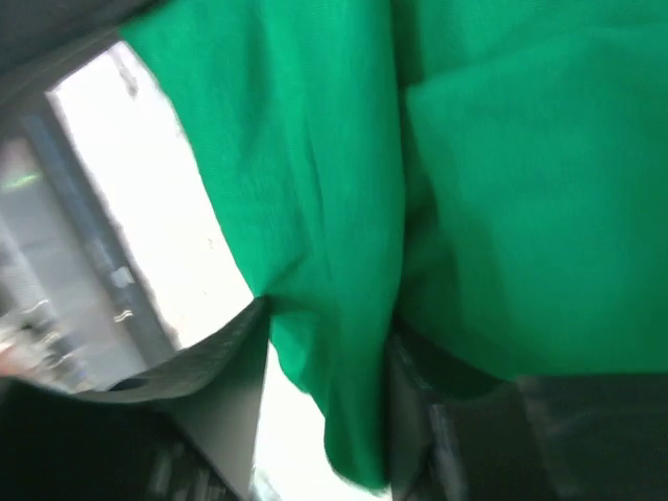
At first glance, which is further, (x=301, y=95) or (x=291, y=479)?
(x=291, y=479)

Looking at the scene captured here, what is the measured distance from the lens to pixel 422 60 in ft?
0.32

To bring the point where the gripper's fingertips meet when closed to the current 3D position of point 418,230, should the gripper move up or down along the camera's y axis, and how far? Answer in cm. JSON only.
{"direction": "up", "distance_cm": 2.6}

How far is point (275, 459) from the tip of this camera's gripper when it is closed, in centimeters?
21.1

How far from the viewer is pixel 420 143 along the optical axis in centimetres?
10.4

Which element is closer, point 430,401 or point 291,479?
point 430,401

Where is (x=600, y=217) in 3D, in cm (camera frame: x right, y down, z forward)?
(5.6, -0.7, 8.6)

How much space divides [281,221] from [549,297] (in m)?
0.08

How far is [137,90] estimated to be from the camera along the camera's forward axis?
0.684 ft

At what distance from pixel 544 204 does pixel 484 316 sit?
37mm

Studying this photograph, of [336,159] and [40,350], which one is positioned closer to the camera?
[336,159]

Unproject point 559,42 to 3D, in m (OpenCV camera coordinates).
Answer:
(0.044, -0.042, 0.081)

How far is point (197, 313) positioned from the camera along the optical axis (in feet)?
0.93

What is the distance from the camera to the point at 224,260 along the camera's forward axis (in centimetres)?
22.4

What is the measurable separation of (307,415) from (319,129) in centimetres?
18.3

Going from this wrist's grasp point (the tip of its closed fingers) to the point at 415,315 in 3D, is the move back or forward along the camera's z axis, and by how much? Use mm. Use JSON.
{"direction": "back", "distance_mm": 22}

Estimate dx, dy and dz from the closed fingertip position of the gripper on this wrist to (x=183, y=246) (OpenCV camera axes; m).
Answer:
(-0.089, -0.023, 0.103)

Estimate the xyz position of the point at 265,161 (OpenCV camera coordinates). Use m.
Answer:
(-0.022, -0.028, 0.127)

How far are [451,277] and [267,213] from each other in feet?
0.20

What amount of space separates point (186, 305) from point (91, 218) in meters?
0.13

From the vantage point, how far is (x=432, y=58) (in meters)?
0.10

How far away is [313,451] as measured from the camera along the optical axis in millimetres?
254

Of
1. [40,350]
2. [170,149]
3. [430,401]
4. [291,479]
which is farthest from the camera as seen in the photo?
[40,350]

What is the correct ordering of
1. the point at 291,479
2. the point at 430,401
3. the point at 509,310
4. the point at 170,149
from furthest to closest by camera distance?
1. the point at 291,479
2. the point at 170,149
3. the point at 509,310
4. the point at 430,401

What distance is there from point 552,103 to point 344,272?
6.4 cm

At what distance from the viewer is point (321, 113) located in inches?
4.17

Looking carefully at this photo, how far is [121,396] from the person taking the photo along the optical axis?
64 millimetres
